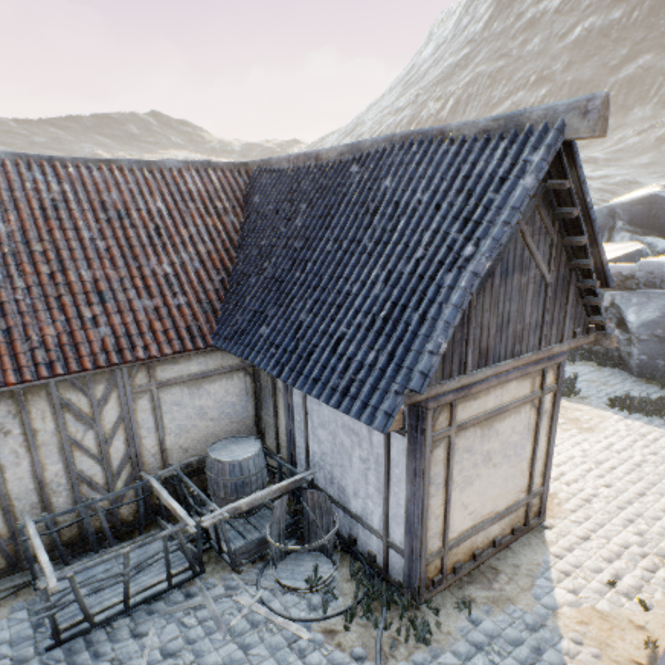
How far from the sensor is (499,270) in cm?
598

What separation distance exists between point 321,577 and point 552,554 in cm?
359

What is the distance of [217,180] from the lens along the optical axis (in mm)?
10586

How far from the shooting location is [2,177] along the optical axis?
8.45 m

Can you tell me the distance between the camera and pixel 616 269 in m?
16.5

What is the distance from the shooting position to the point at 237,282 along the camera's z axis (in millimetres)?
8776

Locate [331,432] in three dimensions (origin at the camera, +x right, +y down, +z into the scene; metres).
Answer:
(0.00, 1.55, 7.36)

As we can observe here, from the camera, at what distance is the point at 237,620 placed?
6092 millimetres

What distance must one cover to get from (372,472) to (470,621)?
227cm

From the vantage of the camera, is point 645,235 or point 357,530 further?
point 645,235

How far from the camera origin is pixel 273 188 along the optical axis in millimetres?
9852

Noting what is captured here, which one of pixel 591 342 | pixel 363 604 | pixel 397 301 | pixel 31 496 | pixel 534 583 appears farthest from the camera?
pixel 591 342

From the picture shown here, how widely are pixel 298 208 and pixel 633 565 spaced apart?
7.71 meters

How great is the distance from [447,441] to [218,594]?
3851 mm

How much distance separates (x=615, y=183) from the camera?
163 ft

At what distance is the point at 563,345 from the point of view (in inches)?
282

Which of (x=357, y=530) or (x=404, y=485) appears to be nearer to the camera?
(x=404, y=485)

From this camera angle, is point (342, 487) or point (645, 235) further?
point (645, 235)

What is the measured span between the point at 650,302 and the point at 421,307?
13051mm

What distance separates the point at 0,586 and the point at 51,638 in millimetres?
1526

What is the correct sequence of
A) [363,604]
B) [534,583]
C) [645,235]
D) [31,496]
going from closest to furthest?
[363,604]
[534,583]
[31,496]
[645,235]

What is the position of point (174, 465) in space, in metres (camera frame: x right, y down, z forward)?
(-2.62, 2.24, 8.03)

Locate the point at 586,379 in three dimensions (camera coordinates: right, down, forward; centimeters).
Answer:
(771, 144, 1454)
